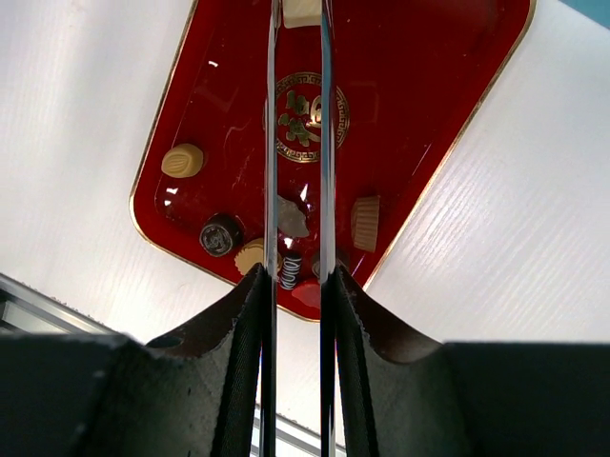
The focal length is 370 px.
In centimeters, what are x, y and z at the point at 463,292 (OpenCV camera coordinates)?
(11.1, 4.6, 26.3)

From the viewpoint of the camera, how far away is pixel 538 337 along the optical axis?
0.27 m

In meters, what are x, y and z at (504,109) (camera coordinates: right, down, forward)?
(0.119, -0.072, 0.222)

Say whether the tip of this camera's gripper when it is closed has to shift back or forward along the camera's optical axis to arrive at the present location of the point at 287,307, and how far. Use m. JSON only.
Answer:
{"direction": "forward", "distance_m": 0.110}

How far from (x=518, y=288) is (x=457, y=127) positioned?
4.93 inches

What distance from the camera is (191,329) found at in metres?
0.08

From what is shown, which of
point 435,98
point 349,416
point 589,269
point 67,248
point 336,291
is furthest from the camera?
point 67,248

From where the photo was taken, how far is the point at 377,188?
244 mm

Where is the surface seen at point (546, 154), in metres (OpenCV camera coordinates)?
(0.148, -0.045, 0.227)

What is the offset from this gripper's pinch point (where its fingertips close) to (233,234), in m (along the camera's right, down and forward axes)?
(-0.047, -0.013, 0.105)

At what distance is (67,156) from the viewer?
10.36 inches

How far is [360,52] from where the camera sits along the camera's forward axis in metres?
0.22

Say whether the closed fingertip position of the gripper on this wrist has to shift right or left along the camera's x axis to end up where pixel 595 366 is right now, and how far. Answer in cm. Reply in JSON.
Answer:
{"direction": "right", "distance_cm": 2.9}

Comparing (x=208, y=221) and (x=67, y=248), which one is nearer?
(x=208, y=221)

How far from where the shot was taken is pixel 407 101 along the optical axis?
0.739 feet

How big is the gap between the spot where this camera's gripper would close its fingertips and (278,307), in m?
0.12

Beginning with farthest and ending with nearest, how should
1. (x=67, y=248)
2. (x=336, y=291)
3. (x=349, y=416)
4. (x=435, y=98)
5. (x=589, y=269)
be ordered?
(x=67, y=248) → (x=589, y=269) → (x=435, y=98) → (x=336, y=291) → (x=349, y=416)

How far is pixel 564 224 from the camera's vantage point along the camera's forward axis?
240mm

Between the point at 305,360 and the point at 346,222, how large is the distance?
12.1cm

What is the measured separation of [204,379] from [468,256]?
0.24 metres

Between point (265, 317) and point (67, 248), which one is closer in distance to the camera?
point (265, 317)

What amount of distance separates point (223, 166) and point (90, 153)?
9.8 centimetres

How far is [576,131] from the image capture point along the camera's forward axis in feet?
0.73

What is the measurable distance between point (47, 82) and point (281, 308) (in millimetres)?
220

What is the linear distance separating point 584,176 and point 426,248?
0.343 ft

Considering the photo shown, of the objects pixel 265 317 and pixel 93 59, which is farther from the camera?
pixel 93 59

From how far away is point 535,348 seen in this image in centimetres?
3.4
